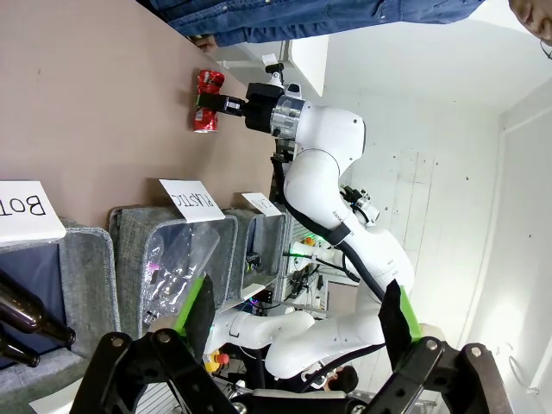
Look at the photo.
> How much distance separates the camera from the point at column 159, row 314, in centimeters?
59
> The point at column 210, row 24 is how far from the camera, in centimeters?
57
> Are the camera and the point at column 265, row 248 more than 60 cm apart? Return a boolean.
True
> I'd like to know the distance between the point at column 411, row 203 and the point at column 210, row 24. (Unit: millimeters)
3269
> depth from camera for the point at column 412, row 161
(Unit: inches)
132
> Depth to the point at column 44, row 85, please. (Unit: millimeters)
302
